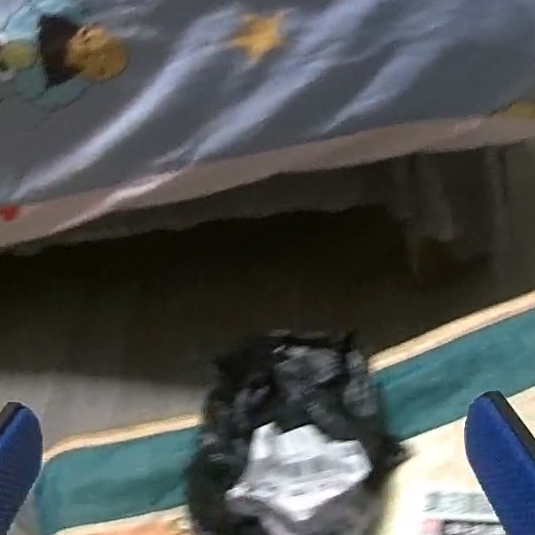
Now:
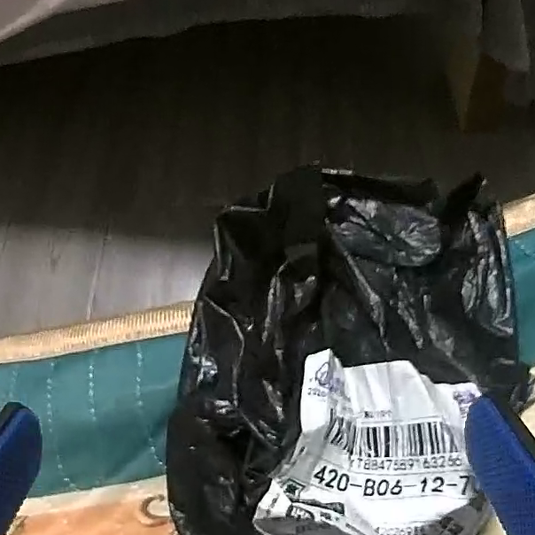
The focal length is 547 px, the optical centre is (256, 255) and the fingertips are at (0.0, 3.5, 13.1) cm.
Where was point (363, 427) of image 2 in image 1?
[290, 462]
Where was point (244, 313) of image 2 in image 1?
[226, 406]
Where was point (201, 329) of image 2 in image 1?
[205, 416]
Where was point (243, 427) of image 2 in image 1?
[225, 466]
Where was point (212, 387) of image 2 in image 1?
[210, 448]
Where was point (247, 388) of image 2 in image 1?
[227, 445]
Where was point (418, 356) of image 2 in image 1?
[324, 428]
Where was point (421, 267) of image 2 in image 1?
[327, 383]
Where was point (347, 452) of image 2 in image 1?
[279, 474]
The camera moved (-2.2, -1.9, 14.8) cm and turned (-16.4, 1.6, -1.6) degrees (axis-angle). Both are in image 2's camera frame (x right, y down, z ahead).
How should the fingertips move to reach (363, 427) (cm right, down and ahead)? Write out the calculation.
Same point in image 1: (290, 462)
Lens distortion: too large to triangulate
Depth ≈ 13.7 cm
Right of the camera ≈ 2.8 cm
Down from the camera ≈ 4.5 cm
From the fingertips = (right, down, depth) - fingertips = (2.8, 4.5, 13.7) - (0.0, 3.5, 13.1) = (2.8, 1.0, 0.6) cm
Between the fingers? maybe
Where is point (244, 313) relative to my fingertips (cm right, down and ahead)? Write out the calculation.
Same point in image 1: (226, 406)
Lens distortion: too large to triangulate
Depth ≈ 14.7 cm
Right of the camera = (x - centre x) × depth / focal length = (244 - 256) × 14.7 / 547 = -0.3 cm
Down from the camera = (y - centre y) × depth / focal length = (313 - 255) × 14.7 / 547 = 1.6 cm
From the fingertips = (right, down, depth) - fingertips = (-0.3, 1.6, 14.7) - (0.0, 3.5, 13.1) = (-0.3, -1.9, 1.6) cm
Between the fingers? no
